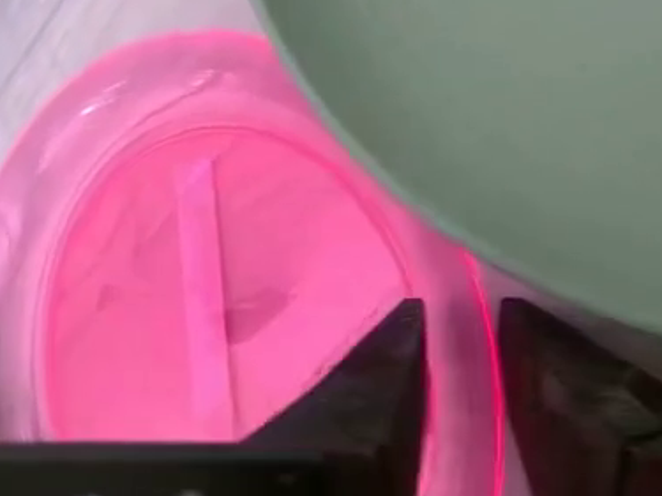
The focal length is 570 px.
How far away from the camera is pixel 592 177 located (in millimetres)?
101

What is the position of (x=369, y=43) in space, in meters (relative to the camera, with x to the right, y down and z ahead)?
(0.008, -0.043, 0.119)

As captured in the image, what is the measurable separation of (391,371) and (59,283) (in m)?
0.12

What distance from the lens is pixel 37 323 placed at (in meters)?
0.17

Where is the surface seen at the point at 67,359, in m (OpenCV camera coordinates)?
(-0.070, 0.030, 0.166)

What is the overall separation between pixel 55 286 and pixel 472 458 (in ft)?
0.40

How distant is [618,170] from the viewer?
0.10 meters

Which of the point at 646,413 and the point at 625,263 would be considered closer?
the point at 646,413

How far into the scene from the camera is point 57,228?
16.8 centimetres

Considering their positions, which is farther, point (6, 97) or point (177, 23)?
point (6, 97)

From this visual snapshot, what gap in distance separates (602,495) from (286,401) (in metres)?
0.08

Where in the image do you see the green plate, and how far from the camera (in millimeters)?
(638, 103), 94 millimeters

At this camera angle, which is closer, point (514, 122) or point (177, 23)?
point (514, 122)

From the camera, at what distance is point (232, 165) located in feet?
0.45

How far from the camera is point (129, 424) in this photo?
0.501 ft

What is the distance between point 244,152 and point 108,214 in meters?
0.04

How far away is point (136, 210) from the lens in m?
0.15

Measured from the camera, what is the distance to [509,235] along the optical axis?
102 mm
